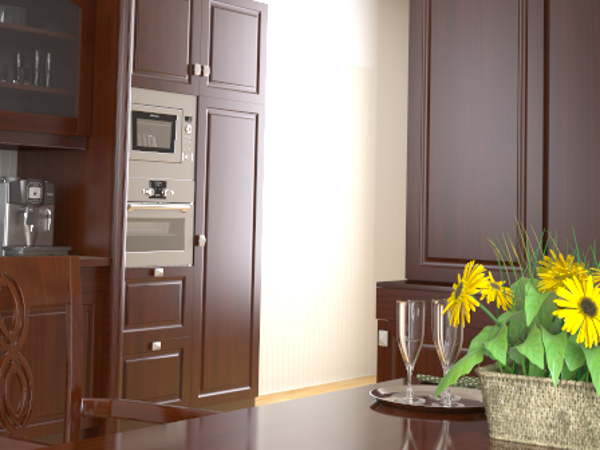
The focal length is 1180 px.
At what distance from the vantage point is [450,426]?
1.60 metres

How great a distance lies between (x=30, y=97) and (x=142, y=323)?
109cm

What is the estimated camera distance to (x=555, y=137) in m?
3.82

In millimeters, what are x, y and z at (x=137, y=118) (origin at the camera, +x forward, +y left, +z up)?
(5006, 694, 453)

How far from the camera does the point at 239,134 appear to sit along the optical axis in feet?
18.2

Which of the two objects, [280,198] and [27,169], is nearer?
[27,169]

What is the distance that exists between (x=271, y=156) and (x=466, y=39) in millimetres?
2858

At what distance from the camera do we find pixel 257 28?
5668mm

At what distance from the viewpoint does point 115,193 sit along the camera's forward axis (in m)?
4.83

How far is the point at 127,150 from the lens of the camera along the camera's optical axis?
191 inches

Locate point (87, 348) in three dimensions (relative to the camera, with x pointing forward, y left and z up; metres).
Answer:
(4.81, 0.86, -0.50)

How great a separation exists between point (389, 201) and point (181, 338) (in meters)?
2.83

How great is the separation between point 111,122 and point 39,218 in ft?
1.62

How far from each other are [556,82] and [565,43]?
128mm

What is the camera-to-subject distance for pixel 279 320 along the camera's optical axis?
269 inches

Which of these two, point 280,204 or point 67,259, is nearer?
point 67,259

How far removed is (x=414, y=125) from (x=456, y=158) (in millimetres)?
200

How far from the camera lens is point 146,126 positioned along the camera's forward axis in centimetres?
505

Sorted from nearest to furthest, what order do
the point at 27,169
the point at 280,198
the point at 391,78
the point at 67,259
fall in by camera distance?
1. the point at 67,259
2. the point at 27,169
3. the point at 280,198
4. the point at 391,78

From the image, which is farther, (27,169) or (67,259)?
(27,169)

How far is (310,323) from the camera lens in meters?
7.09

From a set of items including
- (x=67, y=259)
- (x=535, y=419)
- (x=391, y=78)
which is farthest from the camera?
(x=391, y=78)

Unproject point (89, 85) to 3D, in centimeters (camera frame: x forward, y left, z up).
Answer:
(491, 89, 59)
